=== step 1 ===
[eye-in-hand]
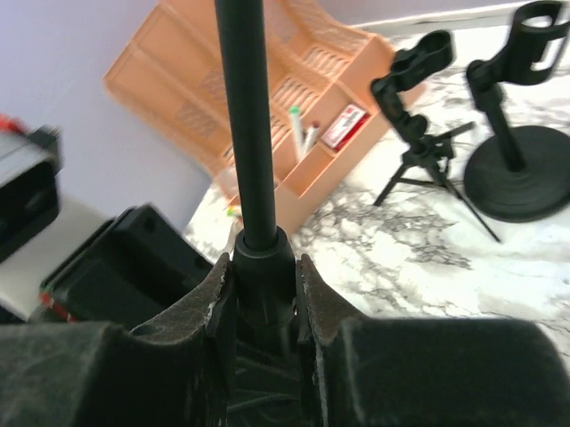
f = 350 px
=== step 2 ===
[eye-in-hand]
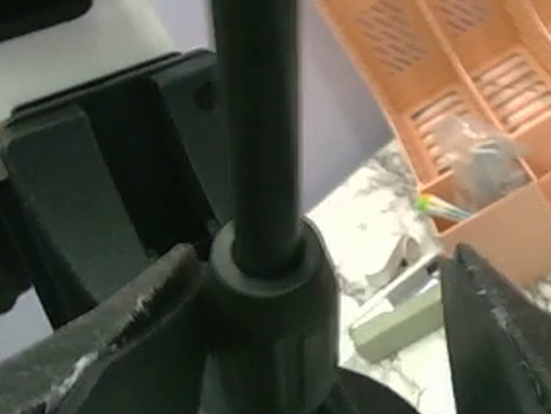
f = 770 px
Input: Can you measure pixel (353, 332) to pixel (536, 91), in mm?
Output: ~319 millimeters
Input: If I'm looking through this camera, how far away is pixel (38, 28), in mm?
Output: ~205 millimeters
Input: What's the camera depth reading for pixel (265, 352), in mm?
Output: ~133 millimeters
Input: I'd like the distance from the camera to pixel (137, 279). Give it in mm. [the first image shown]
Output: ~167 millimeters
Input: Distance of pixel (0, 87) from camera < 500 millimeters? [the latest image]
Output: yes
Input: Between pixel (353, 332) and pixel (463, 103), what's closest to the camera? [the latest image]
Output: pixel (353, 332)
